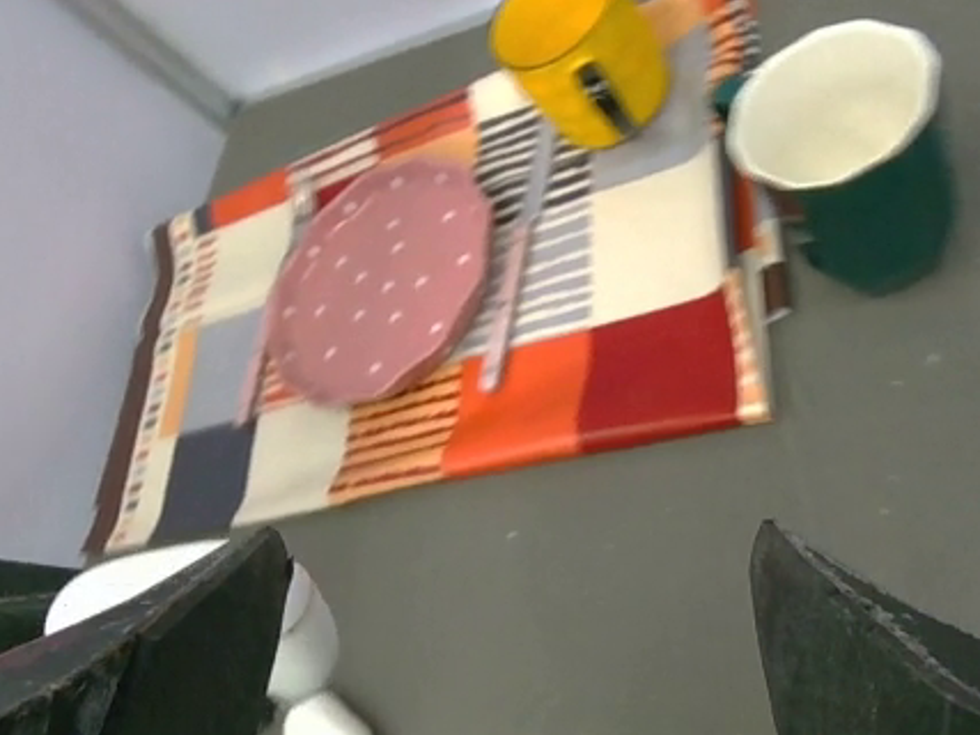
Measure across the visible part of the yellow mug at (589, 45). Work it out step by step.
Actual span ~ 8.0 cm
Endpoints: (531, 97), (637, 5)
Span in pixels = sqrt((637 - 531)**2 + (97 - 5)**2) = 140 px
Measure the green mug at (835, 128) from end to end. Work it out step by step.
Actual span ~ 11.5 cm
Endpoints: (825, 29), (853, 284)
Span in pixels = sqrt((853 - 825)**2 + (284 - 29)**2) = 257 px
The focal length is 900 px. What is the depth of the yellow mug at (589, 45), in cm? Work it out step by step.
Distance from the camera = focal length * actual span / span in pixels = 900 * 8.0 / 140 = 51.4 cm
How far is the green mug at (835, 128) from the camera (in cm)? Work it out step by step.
Distance from the camera = focal length * actual span / span in pixels = 900 * 11.5 / 257 = 40.3 cm
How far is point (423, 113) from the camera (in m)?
0.687
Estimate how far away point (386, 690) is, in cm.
51.2
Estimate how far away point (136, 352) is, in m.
0.792
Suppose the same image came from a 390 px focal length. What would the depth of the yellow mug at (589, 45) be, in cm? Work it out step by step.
Distance from the camera = focal length * actual span / span in pixels = 390 * 8.0 / 140 = 22.3 cm
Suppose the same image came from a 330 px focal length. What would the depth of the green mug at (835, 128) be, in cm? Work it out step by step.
Distance from the camera = focal length * actual span / span in pixels = 330 * 11.5 / 257 = 14.8 cm
